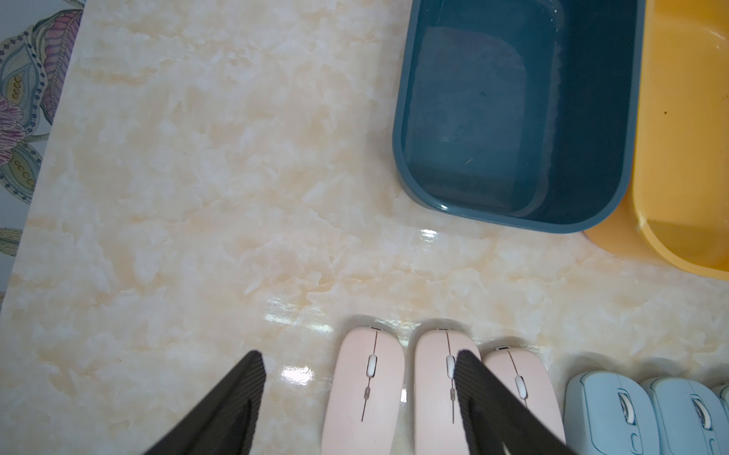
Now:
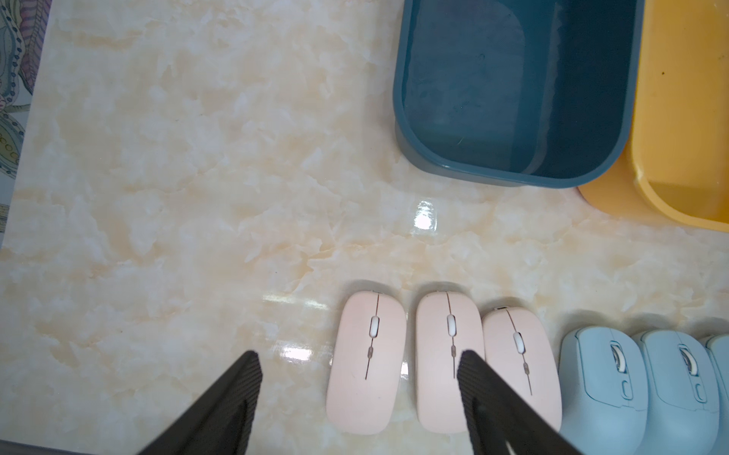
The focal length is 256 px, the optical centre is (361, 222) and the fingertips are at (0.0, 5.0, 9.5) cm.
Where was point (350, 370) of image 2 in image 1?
[346, 410]
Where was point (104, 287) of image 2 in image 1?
[106, 315]
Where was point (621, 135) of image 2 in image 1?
[621, 183]
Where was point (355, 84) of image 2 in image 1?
[358, 120]
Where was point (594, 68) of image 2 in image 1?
[593, 111]
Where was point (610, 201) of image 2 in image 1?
[614, 242]
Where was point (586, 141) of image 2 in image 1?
[587, 184]
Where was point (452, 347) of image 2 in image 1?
[451, 390]
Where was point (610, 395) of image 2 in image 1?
[619, 449]
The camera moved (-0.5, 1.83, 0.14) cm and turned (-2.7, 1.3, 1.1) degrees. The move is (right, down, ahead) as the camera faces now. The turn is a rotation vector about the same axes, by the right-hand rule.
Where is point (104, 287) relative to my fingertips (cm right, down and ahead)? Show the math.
Match in image 1: (106, 315)
Lens distortion: small
With the camera's turn undone = (106, 315) rotated by (2.7, -1.3, -1.1) degrees = (100, 308)
Disparity in y = 308 − 287 = 21 px
Pixels from centre = 308 − 222 = 86 px
Depth = (focal length × move down − pixels from centre × move ahead) / disparity = (256 × 1.83 − 86 × 0.14) / 21 = (468.48 − 12.04) / 21 = 456.44 / 21 = 21.7 cm
Right of the camera ≈ -21.9 cm
Down from the camera ≈ 5.2 cm
From the fingertips = (right, down, depth) − fingertips = (-21.9, 5.2, 21.7) − (0.0, 5.0, 9.5) = (-21.9, 0.2, 12.2) cm
Between the fingers? no
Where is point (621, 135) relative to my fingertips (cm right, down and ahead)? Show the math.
Match in image 1: (621, 183)
Lens distortion: small, but non-square pixels can throw off triangulation
Depth by eye ≈ 17.2 cm
Right of the camera ≈ 17.5 cm
Down from the camera ≈ -5.5 cm
From the fingertips = (right, down, depth) − fingertips = (17.5, -5.5, 17.2) − (0.0, 5.0, 9.5) = (17.5, -10.5, 7.7) cm
Between the fingers? no
